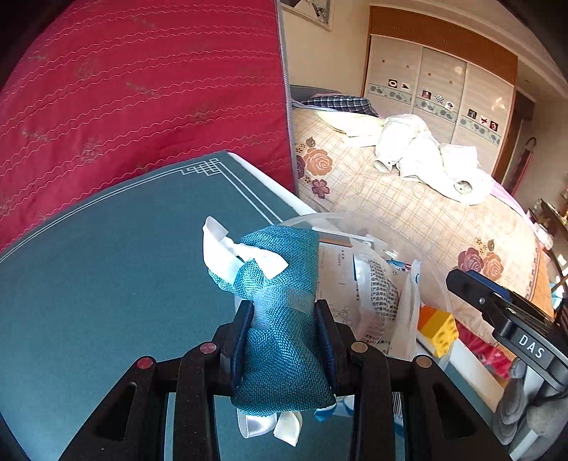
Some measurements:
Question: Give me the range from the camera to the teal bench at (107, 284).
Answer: roughly 19.4 cm

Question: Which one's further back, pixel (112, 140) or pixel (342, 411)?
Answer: pixel (112, 140)

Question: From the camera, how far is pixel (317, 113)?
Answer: roughly 91.2 cm

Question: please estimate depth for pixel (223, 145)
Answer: roughly 55.5 cm

